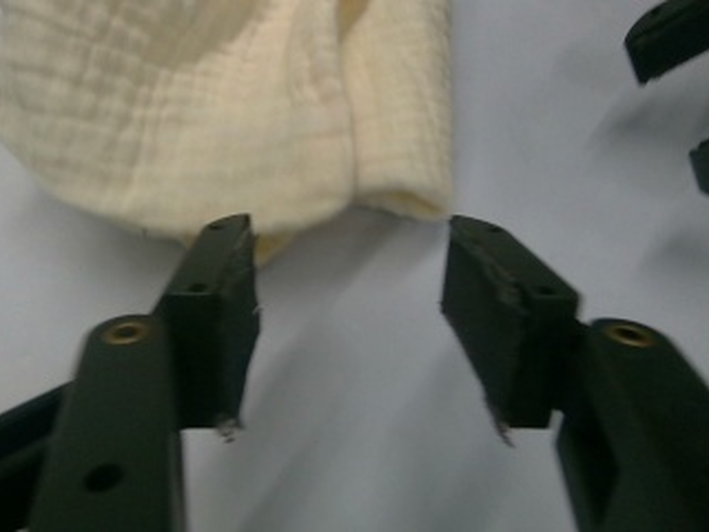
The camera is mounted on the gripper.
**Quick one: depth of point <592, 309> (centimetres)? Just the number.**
14.9

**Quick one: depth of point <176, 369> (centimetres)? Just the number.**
7.7

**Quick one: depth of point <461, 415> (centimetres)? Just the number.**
13.1

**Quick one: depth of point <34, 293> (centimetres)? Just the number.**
14.2

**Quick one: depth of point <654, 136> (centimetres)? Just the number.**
18.5

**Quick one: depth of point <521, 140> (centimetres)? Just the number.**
18.1

